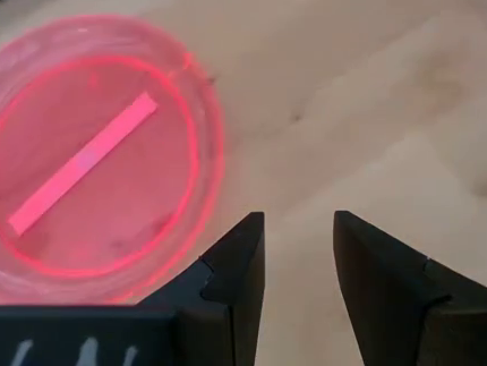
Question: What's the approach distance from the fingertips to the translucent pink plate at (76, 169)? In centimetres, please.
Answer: 7.9

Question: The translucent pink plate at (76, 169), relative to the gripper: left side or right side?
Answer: left

